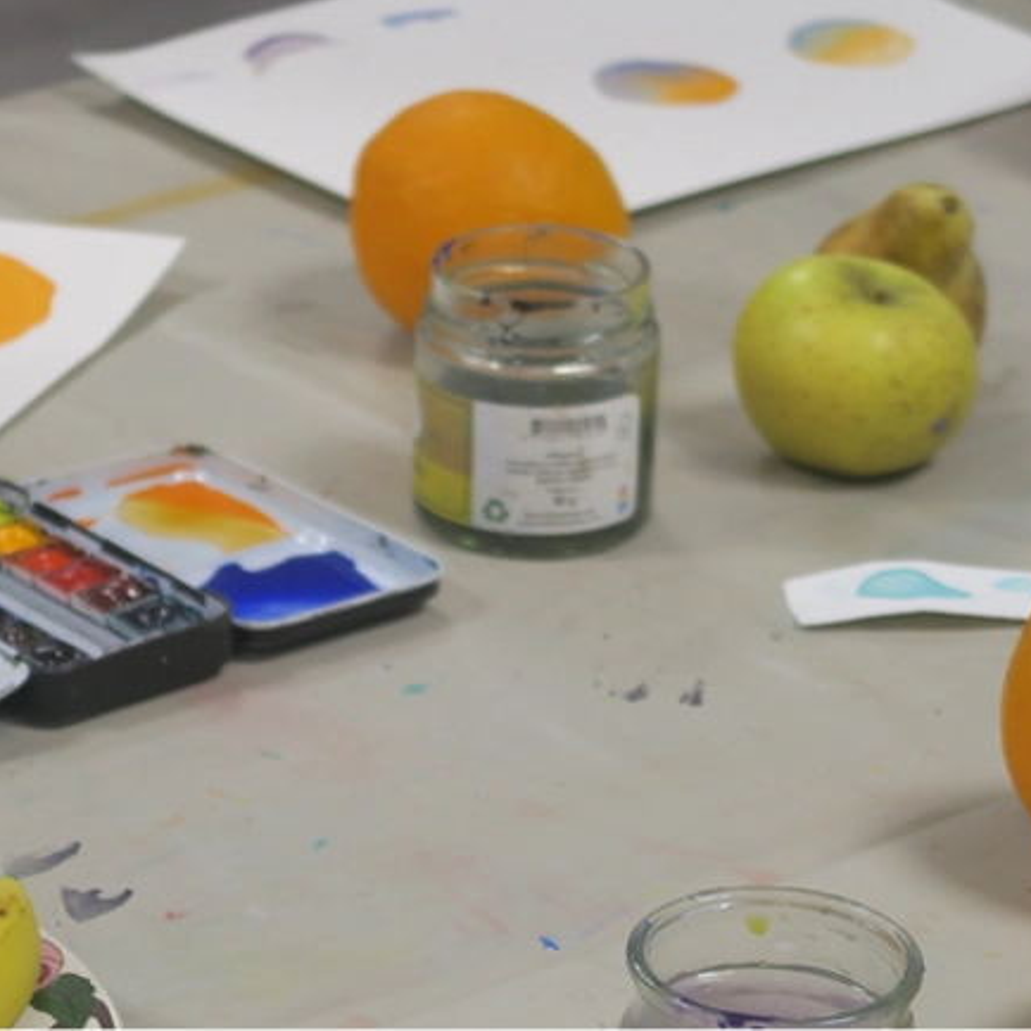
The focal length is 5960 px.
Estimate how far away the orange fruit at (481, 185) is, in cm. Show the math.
Opposite edges: (356, 264), (601, 157)
Real size: about 8.3 cm
Size in pixels = sqrt((601 - 356)^2 + (264 - 157)^2) = 267 px
Depth = focal length * real size / size in pixels = 5960 * 8.3 / 267 = 185.3 cm
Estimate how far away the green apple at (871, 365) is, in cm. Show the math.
Opposite edges: (732, 365), (979, 365)
Real size: about 7.4 cm
Size in pixels = 979 - 732 = 247 px
Depth = focal length * real size / size in pixels = 5960 * 7.4 / 247 = 178.6 cm
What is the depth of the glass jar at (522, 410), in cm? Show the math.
Opposite edges: (537, 224), (537, 555)
Real size: about 9.7 cm
Size in pixels = 555 - 224 = 331 px
Depth = focal length * real size / size in pixels = 5960 * 9.7 / 331 = 174.7 cm
